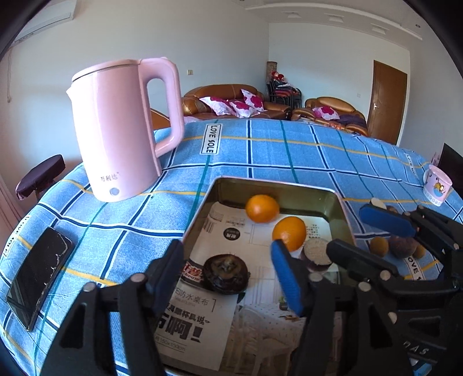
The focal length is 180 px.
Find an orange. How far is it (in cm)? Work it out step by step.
Position in the image: (262, 209)
Edge pixels: (245, 208), (279, 208)
Apparent size = 279 − 245 = 34 px
Actual size ≈ 3.9 cm
Distance = focal length × actual size ÷ apparent size = 180 × 3.9 ÷ 34 = 20.6 cm
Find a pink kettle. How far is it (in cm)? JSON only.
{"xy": [108, 94], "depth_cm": 16.8}
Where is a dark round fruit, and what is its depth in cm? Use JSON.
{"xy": [225, 273], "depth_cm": 13.3}
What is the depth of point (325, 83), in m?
2.900
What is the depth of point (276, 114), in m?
2.693
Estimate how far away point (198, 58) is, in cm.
210.0
